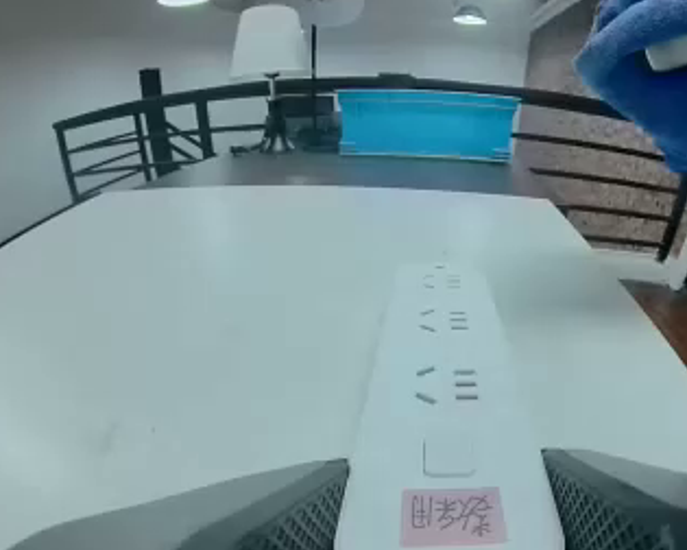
Need the closer of the spot at pixel <203, 123> and the spot at pixel <555, 385> to the camera. The spot at pixel <555, 385> is the nearer one.
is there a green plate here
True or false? False.
I'd like the distance from the camera to the spot at pixel <644, 280>. The depth is 1400 millimetres.
Find a power strip and give the pixel. <446, 413>
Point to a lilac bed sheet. There isn't a lilac bed sheet in this view.
